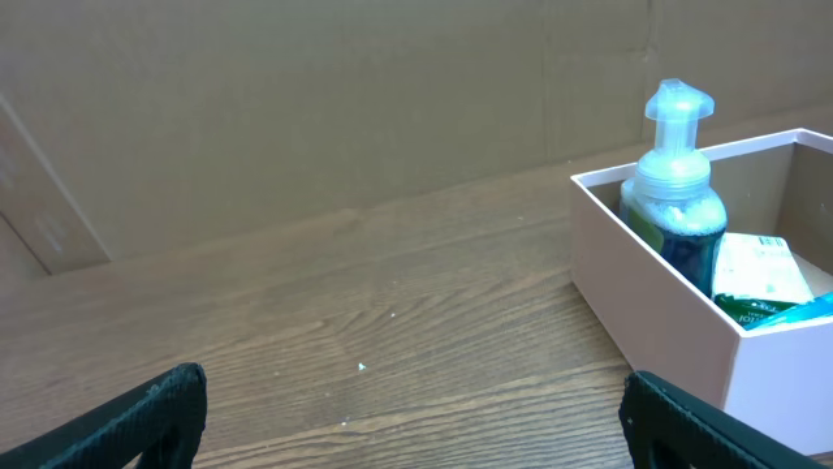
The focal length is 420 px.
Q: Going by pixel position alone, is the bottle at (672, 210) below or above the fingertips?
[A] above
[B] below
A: A
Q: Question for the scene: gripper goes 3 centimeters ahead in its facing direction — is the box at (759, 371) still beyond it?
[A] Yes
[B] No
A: A
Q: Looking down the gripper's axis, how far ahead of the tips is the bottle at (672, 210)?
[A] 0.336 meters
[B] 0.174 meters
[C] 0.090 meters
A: B
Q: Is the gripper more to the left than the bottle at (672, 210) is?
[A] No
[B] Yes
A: B
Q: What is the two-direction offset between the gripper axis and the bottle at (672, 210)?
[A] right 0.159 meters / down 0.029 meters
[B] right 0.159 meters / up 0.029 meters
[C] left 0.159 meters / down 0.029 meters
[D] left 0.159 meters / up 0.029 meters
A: A
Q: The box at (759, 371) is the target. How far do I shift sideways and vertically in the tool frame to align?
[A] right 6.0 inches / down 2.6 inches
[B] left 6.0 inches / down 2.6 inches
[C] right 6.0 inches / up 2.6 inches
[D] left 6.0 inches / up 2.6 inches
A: A
